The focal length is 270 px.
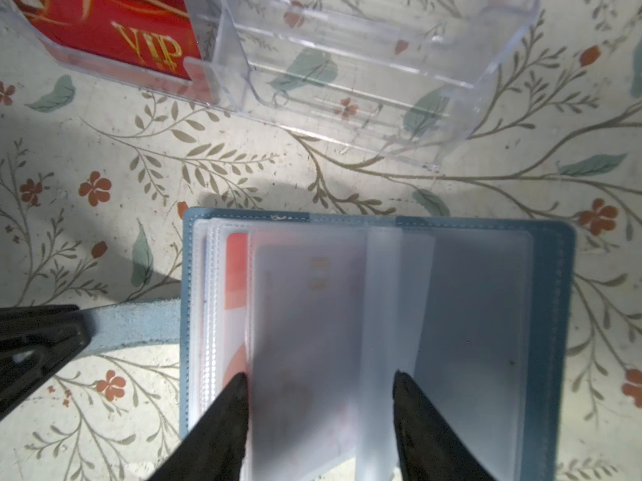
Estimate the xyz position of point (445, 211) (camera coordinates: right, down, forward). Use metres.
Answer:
(0.059, -0.013, 0.127)

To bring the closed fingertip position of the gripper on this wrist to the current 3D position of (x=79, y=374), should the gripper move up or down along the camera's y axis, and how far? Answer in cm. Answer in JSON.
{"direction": "down", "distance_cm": 1.8}

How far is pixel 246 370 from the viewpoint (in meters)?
0.101

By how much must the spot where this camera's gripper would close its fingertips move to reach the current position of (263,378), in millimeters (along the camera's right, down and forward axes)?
(-20, -3, 0)

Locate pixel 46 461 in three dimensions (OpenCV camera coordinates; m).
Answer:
(-0.147, 0.112, 0.149)

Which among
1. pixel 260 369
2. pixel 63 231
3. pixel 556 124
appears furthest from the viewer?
pixel 63 231

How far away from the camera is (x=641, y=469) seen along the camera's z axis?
4.93 inches

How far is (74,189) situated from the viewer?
0.141 meters

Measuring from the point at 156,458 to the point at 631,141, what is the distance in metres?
0.271

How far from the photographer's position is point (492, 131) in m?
0.124

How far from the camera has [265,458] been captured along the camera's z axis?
0.094 metres

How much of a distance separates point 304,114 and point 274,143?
19mm

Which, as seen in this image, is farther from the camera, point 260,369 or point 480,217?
point 480,217

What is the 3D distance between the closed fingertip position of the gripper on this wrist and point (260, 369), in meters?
0.022

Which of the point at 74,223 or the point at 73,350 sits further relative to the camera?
the point at 74,223

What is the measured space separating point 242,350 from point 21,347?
7.7 cm

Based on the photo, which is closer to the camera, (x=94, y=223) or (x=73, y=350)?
(x=73, y=350)

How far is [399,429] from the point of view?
9.0cm

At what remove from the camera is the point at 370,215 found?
0.425 feet

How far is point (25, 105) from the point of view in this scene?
0.462 feet

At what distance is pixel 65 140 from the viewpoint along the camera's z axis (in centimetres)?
14.0

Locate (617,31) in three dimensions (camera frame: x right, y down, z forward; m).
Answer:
(0.133, -0.088, 0.118)

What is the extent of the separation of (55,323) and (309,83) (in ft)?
0.465

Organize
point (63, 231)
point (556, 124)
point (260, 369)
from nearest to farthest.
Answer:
point (260, 369) < point (556, 124) < point (63, 231)

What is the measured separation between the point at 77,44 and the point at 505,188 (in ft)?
0.678

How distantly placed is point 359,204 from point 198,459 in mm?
103

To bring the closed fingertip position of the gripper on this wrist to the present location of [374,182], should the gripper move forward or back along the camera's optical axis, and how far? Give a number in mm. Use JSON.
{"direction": "forward", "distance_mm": 34}
